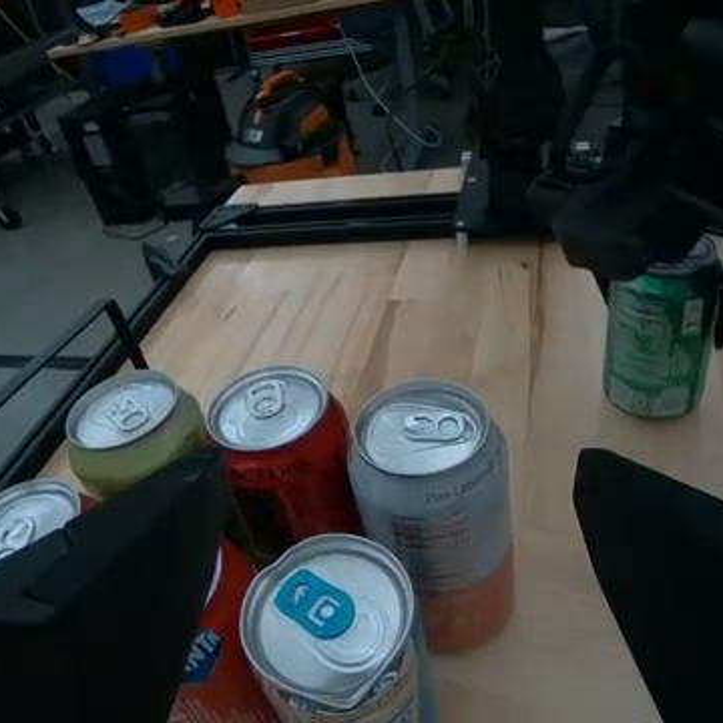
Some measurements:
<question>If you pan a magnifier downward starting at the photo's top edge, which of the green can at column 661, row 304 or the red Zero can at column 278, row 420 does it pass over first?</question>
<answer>The green can</answer>
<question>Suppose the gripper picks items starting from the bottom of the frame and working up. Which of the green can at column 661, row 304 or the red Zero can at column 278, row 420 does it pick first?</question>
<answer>The red Zero can</answer>
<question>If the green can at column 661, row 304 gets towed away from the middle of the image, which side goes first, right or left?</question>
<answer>Right</answer>
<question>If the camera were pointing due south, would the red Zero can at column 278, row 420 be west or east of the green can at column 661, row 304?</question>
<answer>East</answer>
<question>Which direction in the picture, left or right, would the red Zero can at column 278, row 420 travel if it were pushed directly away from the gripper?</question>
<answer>Left</answer>
